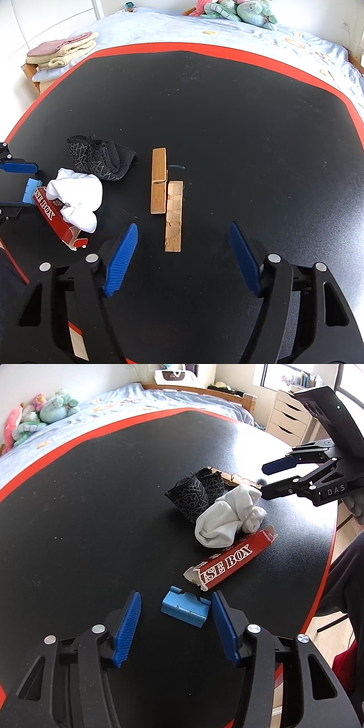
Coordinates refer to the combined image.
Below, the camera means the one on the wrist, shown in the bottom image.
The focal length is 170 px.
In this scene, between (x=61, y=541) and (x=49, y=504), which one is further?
(x=49, y=504)

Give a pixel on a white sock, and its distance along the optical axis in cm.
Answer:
(227,522), 13.3 cm

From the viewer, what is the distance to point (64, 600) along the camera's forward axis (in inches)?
4.51

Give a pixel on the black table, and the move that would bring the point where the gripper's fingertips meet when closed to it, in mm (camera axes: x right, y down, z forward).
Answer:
[77,520], offset (-108, -68, 30)

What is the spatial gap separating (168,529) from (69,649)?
0.413 feet

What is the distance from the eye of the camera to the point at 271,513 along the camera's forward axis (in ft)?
0.600

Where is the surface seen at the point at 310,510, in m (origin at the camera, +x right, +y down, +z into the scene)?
(0.187, -0.053, 0.197)

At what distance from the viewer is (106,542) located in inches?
5.80

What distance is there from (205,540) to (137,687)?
0.124 m

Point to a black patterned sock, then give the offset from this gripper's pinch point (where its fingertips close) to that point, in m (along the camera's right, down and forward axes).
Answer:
(197, 495), offset (0.017, -0.083, 0.014)

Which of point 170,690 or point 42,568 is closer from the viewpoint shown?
point 170,690

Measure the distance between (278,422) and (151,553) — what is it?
1648 millimetres

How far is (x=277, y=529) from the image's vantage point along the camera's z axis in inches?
6.73

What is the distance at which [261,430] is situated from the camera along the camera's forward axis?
14.44 inches

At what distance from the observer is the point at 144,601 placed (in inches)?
4.80

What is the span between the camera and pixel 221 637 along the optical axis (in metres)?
0.089

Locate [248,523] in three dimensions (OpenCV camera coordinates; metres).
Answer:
(0.057, -0.020, 0.140)

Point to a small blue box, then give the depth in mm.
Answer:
(184,609), 109 mm

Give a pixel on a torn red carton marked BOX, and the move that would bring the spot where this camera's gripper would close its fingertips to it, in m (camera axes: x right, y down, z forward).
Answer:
[230, 564], offset (0.041, -0.027, -0.003)

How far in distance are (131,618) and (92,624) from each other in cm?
4.3

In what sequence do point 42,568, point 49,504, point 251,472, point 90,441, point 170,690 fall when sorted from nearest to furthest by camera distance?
point 170,690 < point 42,568 < point 49,504 < point 251,472 < point 90,441

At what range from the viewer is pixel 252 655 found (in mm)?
59
